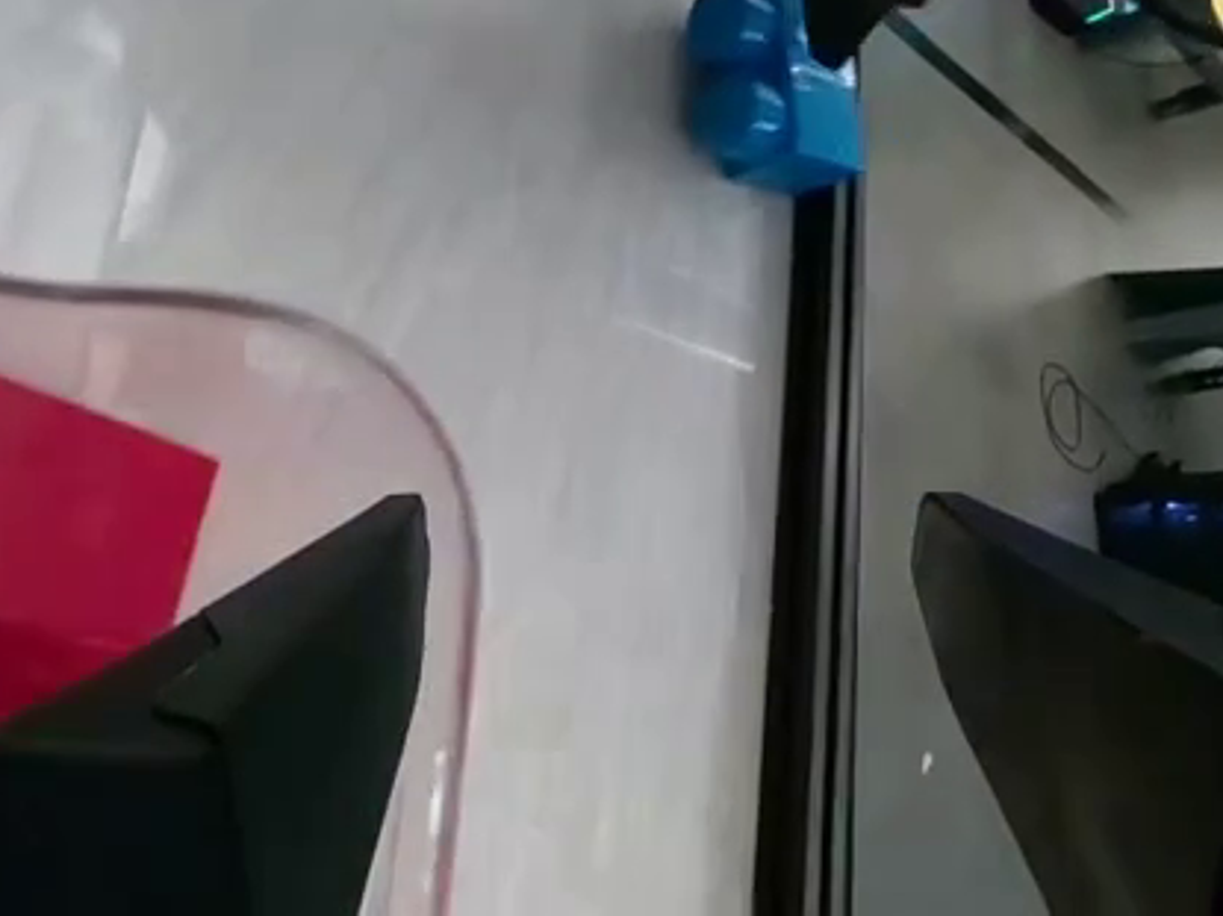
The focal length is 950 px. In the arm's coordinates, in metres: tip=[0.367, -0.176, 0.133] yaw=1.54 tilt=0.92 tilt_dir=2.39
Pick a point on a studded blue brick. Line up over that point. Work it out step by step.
Studded blue brick: pixel (767, 95)
Spot straight below the gripper: (217, 600)
Gap right in the picture ≈ 0.147 m
Gap up in the picture ≈ 0.168 m
Picture right, in the arm's axes = (cos(yaw), sin(yaw)) = (cos(1.54), sin(1.54)) = (0.031, 1.000)
Picture up, in the arm's axes = (-sin(yaw), cos(yaw)) = (-1.000, 0.031)
Move = gap right · picture right + gap up · picture up = 0.147 · (0.031, 1.000) + 0.168 · (-1.000, 0.031) = (-0.163, 0.152) m
Goal = tip + move = (0.367, -0.176) + (-0.163, 0.152) = (0.204, -0.024) m
Distance to move = √((-0.163)² + 0.152²) = 0.223 m
Already lined up (within 0.02 m)? 0.223 ≥ 0.02, so no
